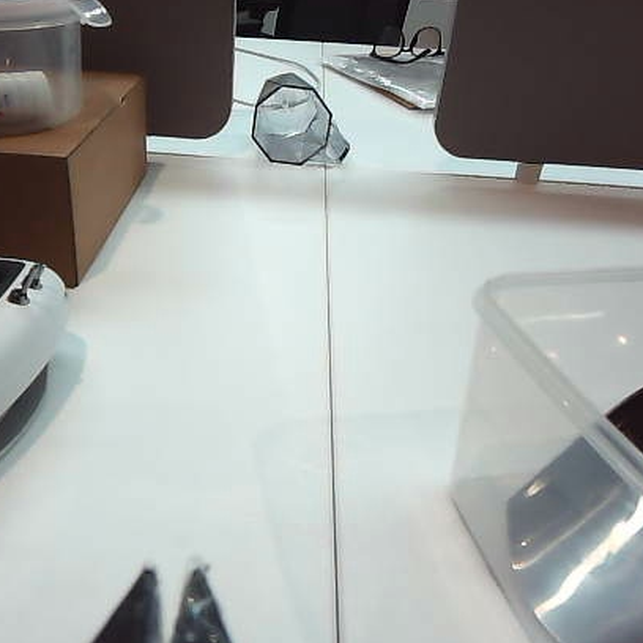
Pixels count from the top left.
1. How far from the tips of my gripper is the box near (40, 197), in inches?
15.6 in
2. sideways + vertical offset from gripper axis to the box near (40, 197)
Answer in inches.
left by 4.9 in, down by 3.1 in
